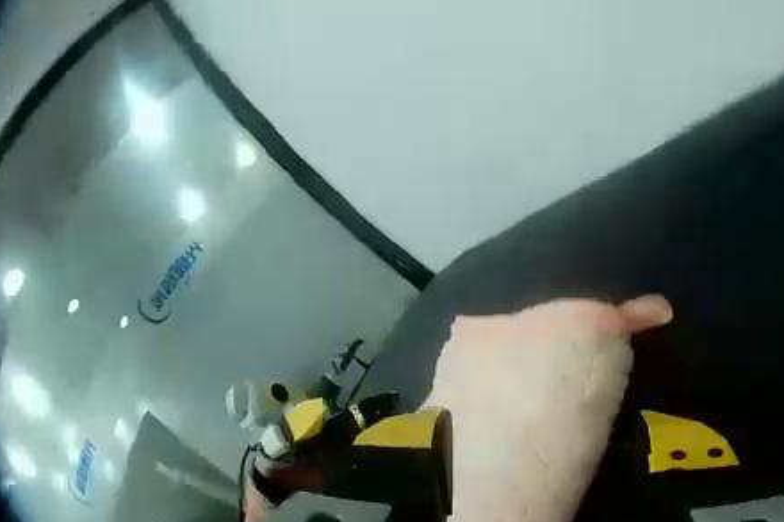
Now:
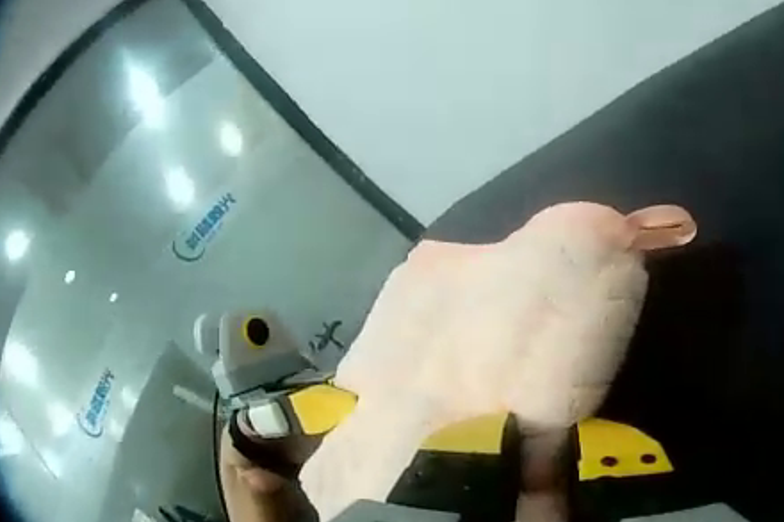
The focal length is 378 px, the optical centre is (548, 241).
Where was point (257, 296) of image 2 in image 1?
[238, 362]
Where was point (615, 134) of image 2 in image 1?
[754, 201]
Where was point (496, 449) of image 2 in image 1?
on the gripper
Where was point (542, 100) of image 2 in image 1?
[580, 110]
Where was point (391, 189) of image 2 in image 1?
[387, 225]
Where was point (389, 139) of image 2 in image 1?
[373, 167]
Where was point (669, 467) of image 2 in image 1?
on the gripper
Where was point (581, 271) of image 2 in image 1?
moved
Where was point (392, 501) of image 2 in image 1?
on the gripper
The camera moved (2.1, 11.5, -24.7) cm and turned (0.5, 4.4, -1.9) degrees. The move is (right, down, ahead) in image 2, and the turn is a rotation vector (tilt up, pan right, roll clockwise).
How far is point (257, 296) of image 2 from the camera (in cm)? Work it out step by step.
Same point in image 1: (238, 362)
Lens distortion: too large to triangulate
Depth ≈ 82.7 cm
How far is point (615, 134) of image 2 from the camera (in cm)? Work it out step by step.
Same point in image 1: (754, 201)
Lens distortion: too large to triangulate
Depth ≈ 44.9 cm
